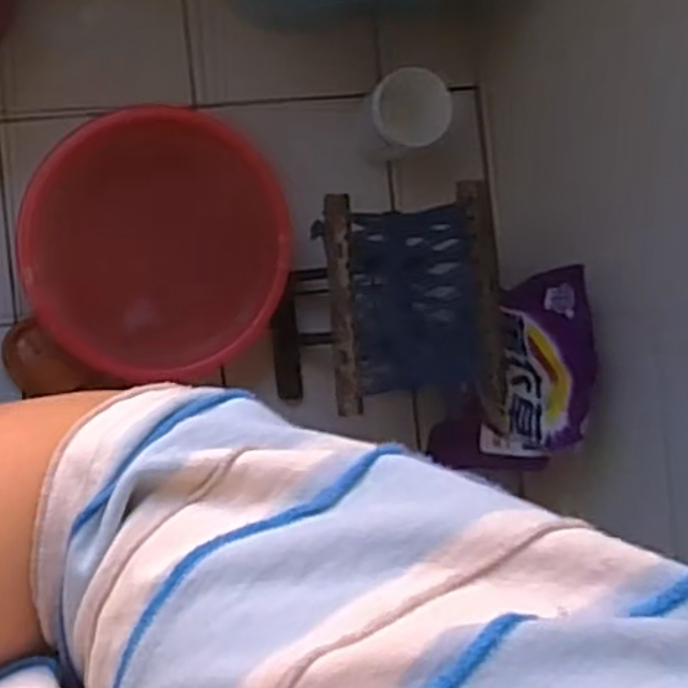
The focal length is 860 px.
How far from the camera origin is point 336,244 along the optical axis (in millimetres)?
1102

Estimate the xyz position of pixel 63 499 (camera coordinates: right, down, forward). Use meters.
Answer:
(-0.074, 0.041, 0.219)

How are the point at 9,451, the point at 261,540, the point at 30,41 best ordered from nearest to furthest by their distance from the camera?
the point at 261,540
the point at 9,451
the point at 30,41

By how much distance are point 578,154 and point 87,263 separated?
0.72 metres

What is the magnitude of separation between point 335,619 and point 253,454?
0.05 metres

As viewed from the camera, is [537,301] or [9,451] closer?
[9,451]

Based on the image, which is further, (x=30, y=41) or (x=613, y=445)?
(x=613, y=445)

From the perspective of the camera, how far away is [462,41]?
1410 mm

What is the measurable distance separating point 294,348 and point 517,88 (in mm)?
518

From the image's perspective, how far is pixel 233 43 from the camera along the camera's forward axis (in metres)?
1.33

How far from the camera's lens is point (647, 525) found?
127.3 cm

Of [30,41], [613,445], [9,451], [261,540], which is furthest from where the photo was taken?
[613,445]

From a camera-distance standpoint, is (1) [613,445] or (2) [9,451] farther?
(1) [613,445]

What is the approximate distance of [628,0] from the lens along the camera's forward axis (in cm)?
120.2

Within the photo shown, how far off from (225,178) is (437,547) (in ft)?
3.45

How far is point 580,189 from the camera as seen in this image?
1335 millimetres

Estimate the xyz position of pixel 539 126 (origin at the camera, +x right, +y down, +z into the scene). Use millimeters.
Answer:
(276, -329, 1368)

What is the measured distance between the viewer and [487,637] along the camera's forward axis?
16.1 centimetres

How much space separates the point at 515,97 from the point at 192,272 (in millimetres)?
571

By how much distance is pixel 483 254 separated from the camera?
3.759 feet

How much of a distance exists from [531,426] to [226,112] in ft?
2.14

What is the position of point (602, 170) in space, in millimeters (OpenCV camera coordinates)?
(343, -246, 1298)

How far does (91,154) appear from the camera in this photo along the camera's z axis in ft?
3.60
